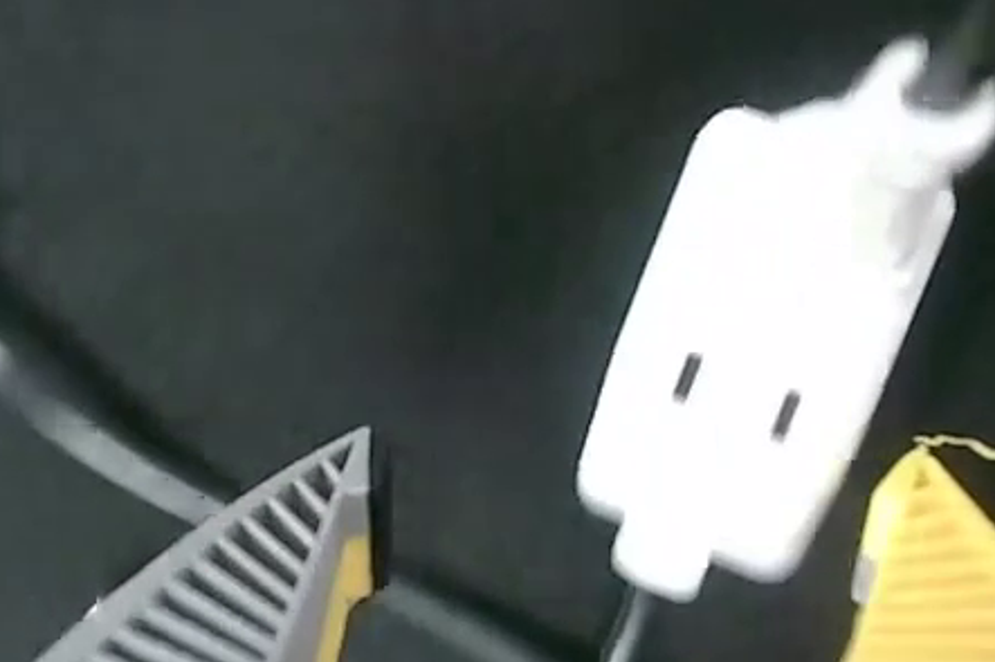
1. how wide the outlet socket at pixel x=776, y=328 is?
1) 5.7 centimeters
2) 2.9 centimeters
2
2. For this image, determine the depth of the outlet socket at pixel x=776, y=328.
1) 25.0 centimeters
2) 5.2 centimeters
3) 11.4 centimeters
3
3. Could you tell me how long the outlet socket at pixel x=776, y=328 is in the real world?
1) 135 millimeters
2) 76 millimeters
2
